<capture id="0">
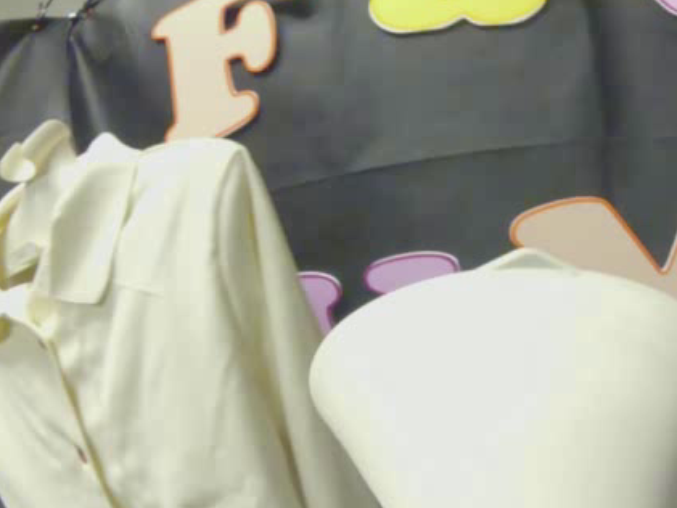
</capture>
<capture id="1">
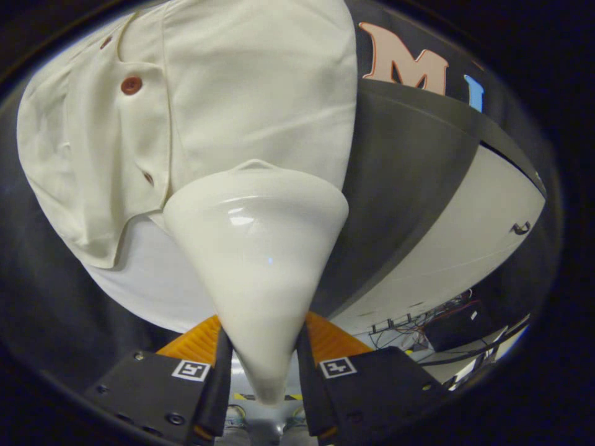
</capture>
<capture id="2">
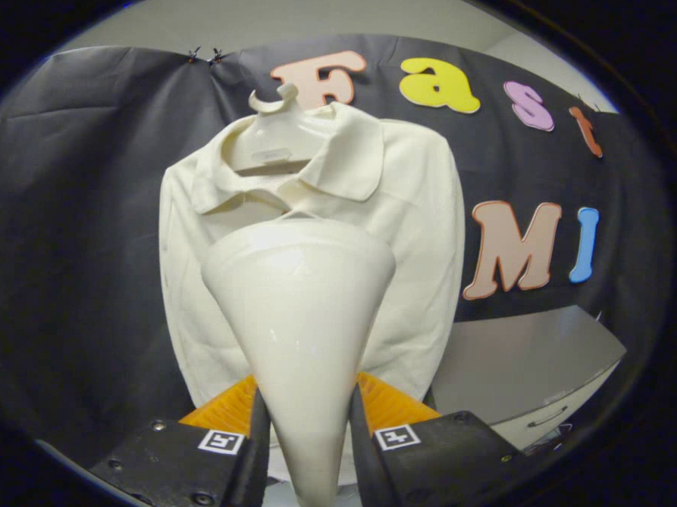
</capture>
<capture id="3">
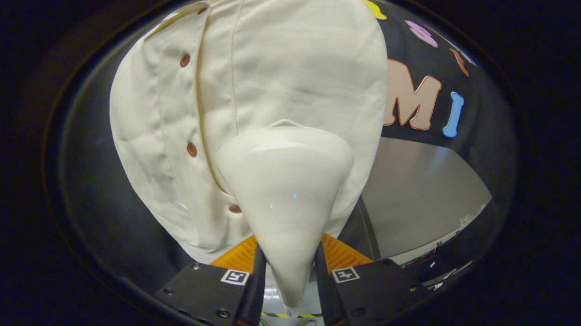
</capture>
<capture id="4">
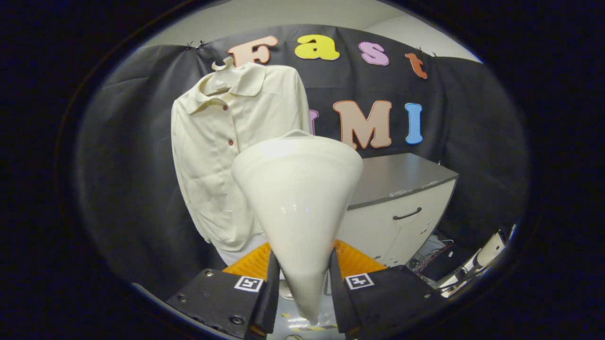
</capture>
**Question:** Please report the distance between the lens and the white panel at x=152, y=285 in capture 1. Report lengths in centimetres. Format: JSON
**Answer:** {"answer_cm": 20.0}

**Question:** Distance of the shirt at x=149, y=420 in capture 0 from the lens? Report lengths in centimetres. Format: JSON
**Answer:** {"answer_cm": 33.9}

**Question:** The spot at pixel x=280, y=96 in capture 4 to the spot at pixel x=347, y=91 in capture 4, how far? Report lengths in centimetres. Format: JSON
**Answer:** {"answer_cm": 47.6}

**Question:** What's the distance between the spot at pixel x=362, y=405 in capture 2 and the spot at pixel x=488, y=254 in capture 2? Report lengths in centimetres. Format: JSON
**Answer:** {"answer_cm": 66.2}

